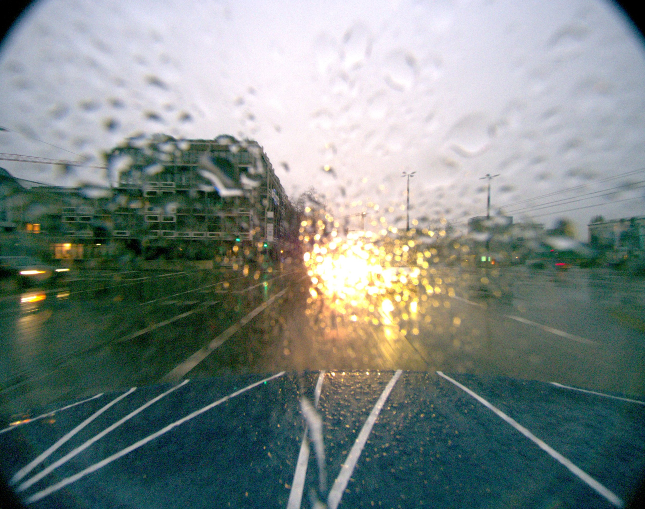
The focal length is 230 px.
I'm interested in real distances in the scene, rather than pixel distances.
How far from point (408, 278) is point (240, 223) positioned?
110ft

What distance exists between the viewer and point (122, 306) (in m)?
7.66

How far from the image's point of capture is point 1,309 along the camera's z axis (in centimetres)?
689

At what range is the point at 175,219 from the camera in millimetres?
36942

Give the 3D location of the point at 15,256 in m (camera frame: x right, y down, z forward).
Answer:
(-41.03, -0.06, 30.12)

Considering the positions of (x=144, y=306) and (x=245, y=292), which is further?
(x=245, y=292)

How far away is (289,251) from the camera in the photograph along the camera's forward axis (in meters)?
76.7

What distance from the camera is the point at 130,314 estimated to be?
265 inches

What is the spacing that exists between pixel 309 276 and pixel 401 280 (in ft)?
25.3

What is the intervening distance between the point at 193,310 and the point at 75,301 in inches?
215

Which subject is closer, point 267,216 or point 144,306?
point 144,306

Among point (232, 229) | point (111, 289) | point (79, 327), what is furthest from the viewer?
point (232, 229)

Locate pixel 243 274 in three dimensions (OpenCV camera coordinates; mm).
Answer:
(-6498, 1393, 18358)

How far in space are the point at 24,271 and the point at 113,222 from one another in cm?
3546

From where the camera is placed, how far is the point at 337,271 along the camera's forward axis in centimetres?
3226

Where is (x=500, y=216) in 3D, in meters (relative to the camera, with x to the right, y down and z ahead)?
(48.91, -11.39, 62.88)

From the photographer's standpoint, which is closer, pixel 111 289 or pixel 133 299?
pixel 133 299

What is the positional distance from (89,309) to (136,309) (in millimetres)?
1451

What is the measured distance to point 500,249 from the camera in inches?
2478

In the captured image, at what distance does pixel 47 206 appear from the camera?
664cm

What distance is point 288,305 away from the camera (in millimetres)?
7540

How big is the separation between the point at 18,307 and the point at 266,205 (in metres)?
38.4

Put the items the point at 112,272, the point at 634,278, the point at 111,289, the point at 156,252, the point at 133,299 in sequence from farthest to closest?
1. the point at 156,252
2. the point at 112,272
3. the point at 111,289
4. the point at 133,299
5. the point at 634,278
